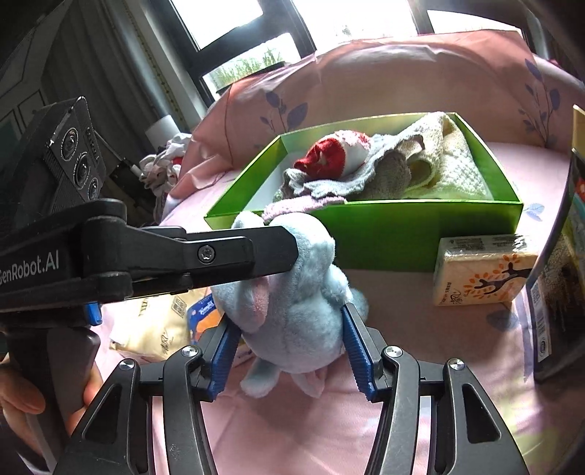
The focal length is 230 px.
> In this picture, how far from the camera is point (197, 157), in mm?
510 mm
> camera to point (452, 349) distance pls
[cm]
11.1 cm
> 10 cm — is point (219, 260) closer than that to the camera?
Yes
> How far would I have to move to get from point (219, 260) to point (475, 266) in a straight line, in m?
0.133 m
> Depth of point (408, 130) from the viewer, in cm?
19.7 cm
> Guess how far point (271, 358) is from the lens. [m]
0.105 m
